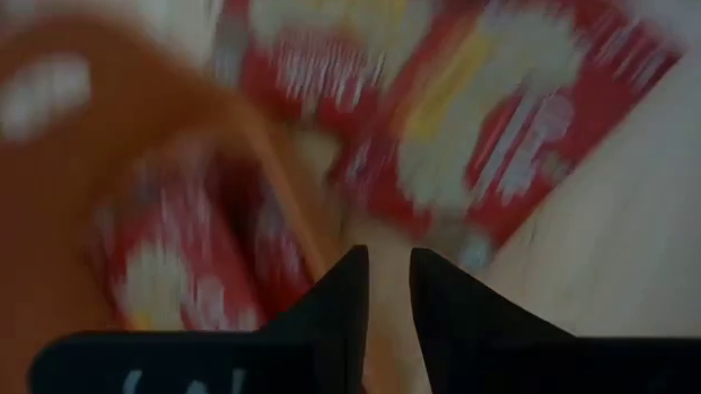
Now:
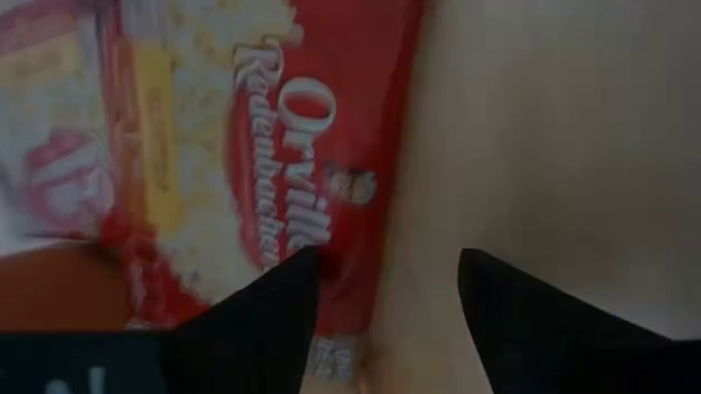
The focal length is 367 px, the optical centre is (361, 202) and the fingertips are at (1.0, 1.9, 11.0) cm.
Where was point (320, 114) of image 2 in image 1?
[563, 117]
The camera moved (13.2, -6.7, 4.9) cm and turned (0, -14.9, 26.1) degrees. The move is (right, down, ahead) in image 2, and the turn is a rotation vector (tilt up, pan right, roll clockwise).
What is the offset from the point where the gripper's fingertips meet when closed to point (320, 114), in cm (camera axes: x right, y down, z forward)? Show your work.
Match in image 1: (563, 117)
Lens distortion: small
Corrected for the turn = (563, 117) rotated by (0, 14.9, -26.1) degrees = (632, -18)
Parallax in x = 632 - 320 = 312 px
Pixels from centre = 632 - 361 = 271 px
Depth = (focal length · move right - pixels from centre · move ahead) / parallax = (367 · 13.2 - 271 · 4.9) / 312 = (4844.4 - 1327.9) / 312 = 3516.5 / 312 = 11.3 cm
Right of the camera = (x - centre x) · depth / focal length = (320 - 361) · 11.3 / 367 = -1.3 cm
Down from the camera = (y - centre y) · depth / focal length = (114 - 202) · 11.3 / 367 = -2.7 cm
From the fingertips = (right, down, depth) - fingertips = (-1.3, -2.7, 11.3) - (1.0, 1.9, 11.0) = (-2.3, -4.6, 0.3) cm
Would the fingertips close on that exact spot? no
